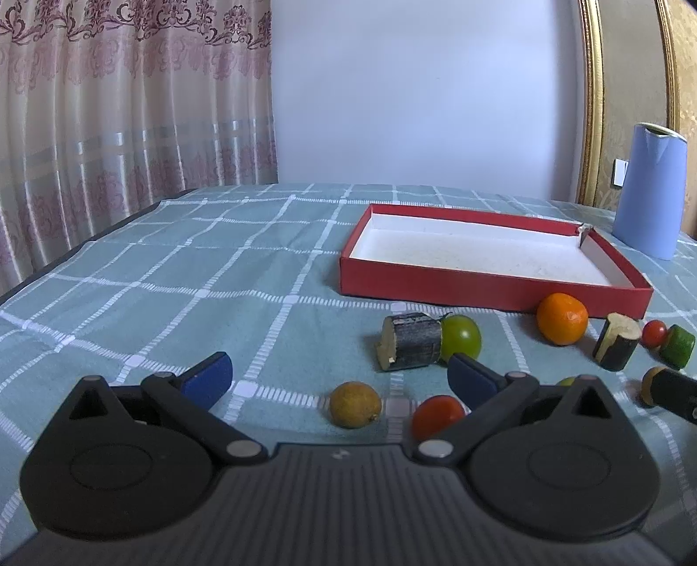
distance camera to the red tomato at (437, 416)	14 centimetres
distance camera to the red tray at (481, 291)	25 centimetres
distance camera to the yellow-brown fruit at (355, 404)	16 centimetres
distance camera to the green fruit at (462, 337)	19 centimetres
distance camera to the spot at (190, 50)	76 centimetres
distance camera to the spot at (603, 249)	33 centimetres
